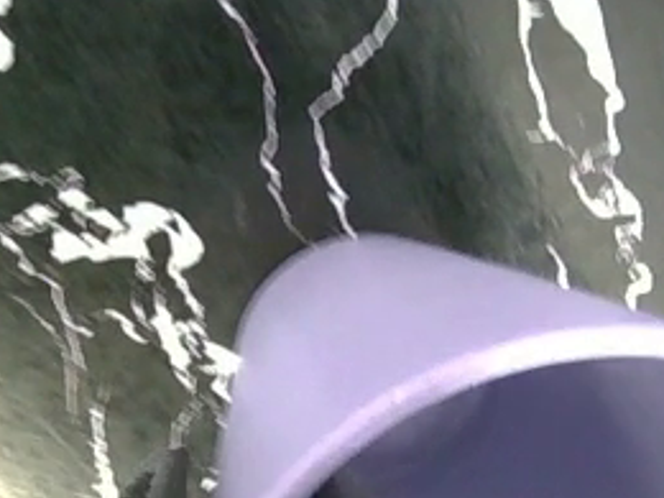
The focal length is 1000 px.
For this image, determine the depth of the spot at pixel (x=483, y=16). Report lengths in metres. Roughly is fine. Answer in JSON.
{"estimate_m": 0.22}
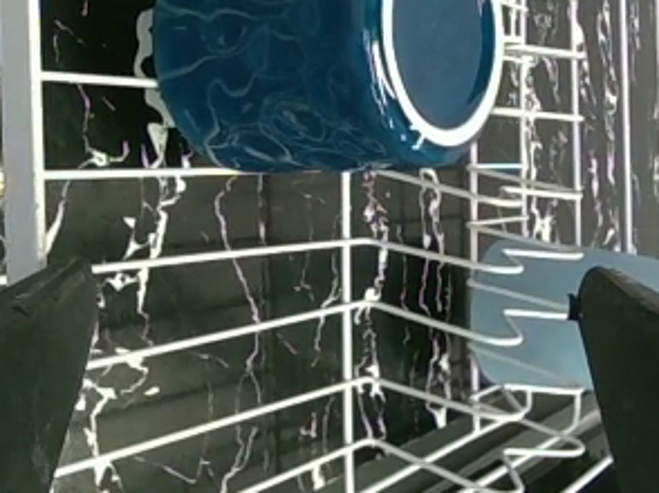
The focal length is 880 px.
For this image, determine the depth of the spot at pixel (x=52, y=214). Report lengths in metres. Roughly is fine. Answer in JSON.
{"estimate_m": 0.28}
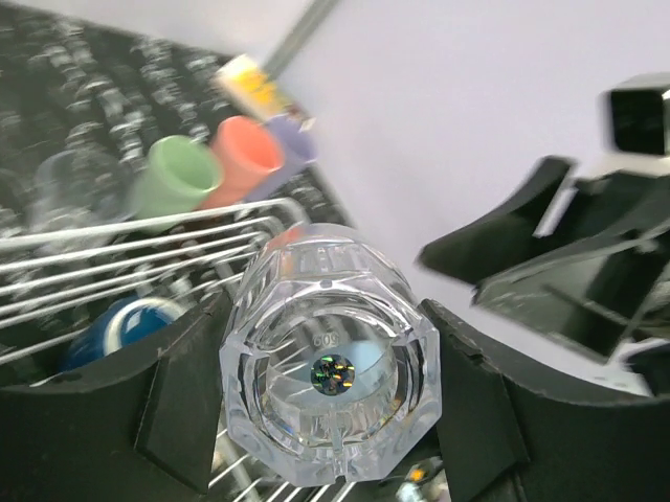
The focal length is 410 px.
For this image, determine the depth of the spot at pixel (x=136, y=25). Report lengths in metres. Roughly is fine. Answer in JSON.
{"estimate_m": 0.67}
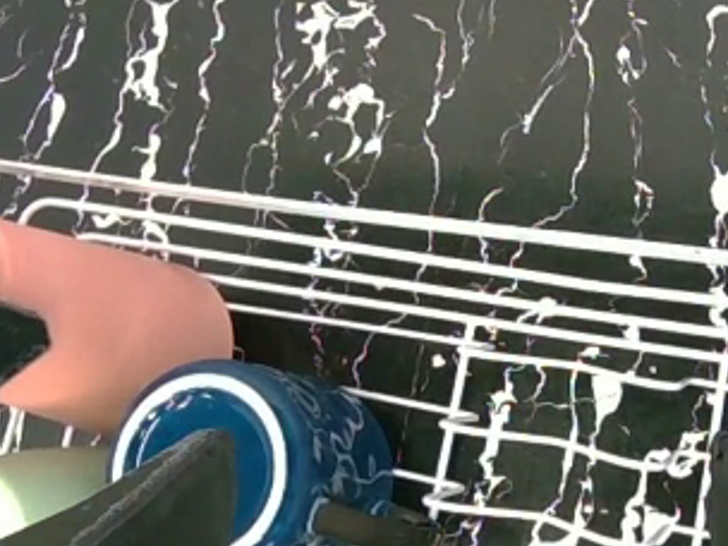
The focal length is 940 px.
For this image, determine the depth of the spot at pixel (x=243, y=290). Report lengths in metres. Roughly is fine. Answer in JSON.
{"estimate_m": 0.48}
